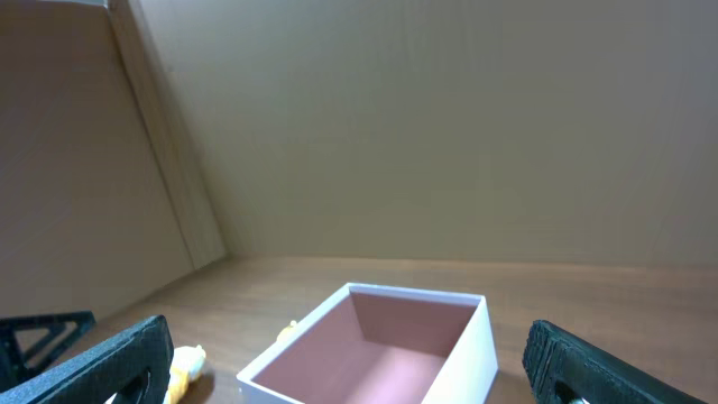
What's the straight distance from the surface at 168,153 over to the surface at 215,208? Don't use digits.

twenty centimetres

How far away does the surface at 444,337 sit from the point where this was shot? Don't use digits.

forty-three centimetres

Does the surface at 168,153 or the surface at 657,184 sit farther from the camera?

the surface at 168,153

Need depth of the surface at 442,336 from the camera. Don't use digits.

forty-three centimetres

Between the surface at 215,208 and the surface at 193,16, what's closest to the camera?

the surface at 193,16

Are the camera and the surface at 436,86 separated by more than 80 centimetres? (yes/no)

no

